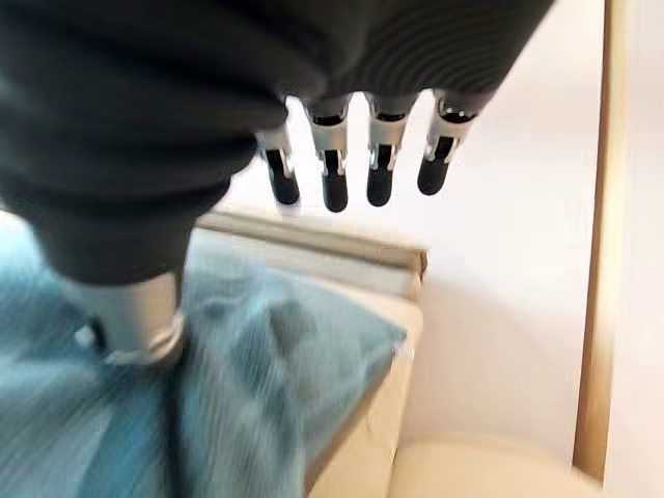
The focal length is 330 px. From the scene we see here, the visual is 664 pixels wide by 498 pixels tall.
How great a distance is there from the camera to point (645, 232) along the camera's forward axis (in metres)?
0.578

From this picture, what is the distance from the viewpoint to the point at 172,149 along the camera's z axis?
0.208 ft

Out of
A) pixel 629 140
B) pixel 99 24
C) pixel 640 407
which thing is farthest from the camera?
pixel 629 140

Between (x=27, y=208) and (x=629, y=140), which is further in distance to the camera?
(x=629, y=140)

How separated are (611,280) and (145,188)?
733 millimetres

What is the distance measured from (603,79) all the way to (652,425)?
689mm

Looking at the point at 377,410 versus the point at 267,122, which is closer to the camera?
the point at 267,122

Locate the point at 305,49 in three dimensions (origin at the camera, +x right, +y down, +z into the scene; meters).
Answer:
(-0.002, -0.040, 0.061)

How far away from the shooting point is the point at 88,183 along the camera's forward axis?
2.56 inches

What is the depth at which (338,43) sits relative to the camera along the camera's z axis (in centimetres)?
6.3

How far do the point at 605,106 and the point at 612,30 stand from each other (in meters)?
0.229

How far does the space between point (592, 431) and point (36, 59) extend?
0.699 meters

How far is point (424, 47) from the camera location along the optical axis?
7.4 centimetres

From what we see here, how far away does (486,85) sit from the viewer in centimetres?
8.5

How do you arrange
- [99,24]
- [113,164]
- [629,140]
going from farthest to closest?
[629,140], [113,164], [99,24]

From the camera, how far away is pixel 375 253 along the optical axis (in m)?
0.444

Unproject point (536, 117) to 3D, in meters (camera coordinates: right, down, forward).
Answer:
(0.466, -0.313, 0.697)

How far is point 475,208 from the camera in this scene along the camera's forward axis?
647mm

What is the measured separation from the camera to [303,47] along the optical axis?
2.38 inches

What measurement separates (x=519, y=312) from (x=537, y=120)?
0.421 metres

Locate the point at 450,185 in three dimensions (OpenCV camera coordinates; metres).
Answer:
(0.273, -0.163, 0.669)

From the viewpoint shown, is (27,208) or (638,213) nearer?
(27,208)
